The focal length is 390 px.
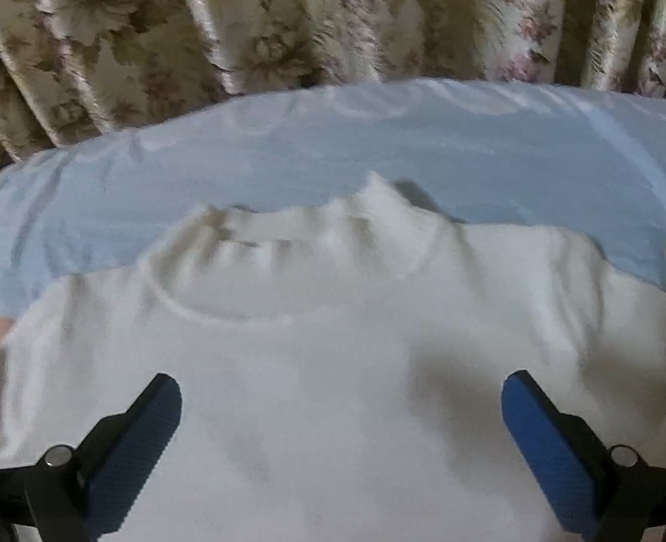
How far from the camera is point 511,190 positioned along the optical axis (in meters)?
0.241

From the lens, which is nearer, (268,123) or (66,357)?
(66,357)

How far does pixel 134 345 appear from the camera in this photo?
21.0 centimetres

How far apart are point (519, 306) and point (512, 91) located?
8.97 inches

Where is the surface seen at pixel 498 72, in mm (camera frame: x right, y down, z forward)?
(235, -281, 465)

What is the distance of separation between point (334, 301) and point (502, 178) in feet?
0.484

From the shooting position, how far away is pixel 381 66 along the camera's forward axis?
44.1 cm

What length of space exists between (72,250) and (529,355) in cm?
33.9

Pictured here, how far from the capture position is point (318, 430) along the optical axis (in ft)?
0.560

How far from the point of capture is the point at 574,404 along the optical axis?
0.151 meters

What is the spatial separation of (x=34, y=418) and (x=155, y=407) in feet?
0.617

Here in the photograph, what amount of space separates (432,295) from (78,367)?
220mm

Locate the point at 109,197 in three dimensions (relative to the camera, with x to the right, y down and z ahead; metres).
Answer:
(-0.202, -0.065, 0.306)

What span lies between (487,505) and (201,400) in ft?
0.485

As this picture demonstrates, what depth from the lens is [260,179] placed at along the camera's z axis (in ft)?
0.927

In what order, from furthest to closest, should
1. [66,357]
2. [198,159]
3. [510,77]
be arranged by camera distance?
1. [510,77]
2. [198,159]
3. [66,357]

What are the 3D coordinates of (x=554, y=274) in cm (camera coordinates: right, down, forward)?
(11.8, 0.2, 18.3)

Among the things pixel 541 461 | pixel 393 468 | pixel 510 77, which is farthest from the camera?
pixel 510 77

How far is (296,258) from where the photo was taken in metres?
0.227

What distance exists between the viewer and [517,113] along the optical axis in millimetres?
284

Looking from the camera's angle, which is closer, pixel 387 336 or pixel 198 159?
pixel 387 336

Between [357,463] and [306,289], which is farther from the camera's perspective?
[306,289]

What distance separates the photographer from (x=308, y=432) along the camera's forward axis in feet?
0.558
